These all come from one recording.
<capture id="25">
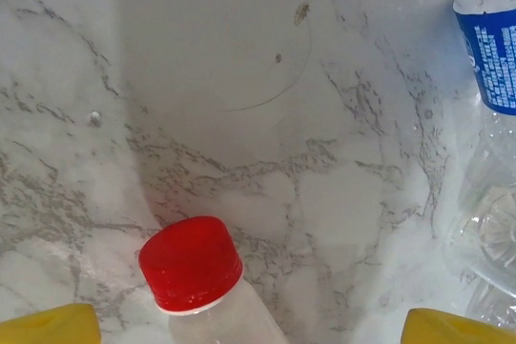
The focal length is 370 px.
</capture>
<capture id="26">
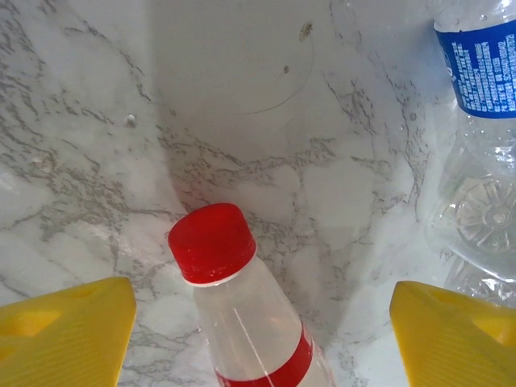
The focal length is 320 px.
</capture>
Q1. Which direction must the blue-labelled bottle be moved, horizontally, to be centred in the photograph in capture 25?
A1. Left.

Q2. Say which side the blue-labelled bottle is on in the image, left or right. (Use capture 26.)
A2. Right.

